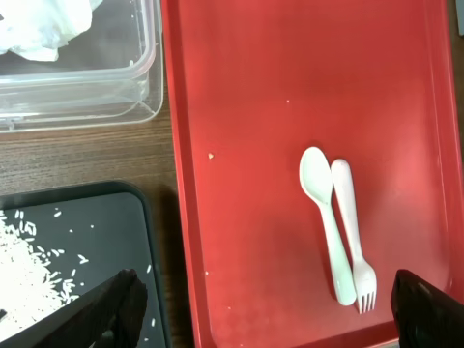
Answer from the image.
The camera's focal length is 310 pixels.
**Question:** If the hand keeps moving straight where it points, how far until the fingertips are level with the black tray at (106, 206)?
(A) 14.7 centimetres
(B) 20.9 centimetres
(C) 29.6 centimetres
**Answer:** A

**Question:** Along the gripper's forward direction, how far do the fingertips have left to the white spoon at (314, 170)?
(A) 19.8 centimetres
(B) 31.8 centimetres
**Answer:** A

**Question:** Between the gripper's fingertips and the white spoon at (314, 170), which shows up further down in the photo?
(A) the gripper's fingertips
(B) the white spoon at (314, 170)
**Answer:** A

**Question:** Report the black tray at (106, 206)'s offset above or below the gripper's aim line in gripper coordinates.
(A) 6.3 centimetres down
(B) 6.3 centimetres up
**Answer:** A

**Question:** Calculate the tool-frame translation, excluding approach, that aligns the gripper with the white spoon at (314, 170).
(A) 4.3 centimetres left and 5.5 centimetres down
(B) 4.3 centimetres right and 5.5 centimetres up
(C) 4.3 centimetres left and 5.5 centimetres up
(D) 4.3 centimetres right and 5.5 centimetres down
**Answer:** D

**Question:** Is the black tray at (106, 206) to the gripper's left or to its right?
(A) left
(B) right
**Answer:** A

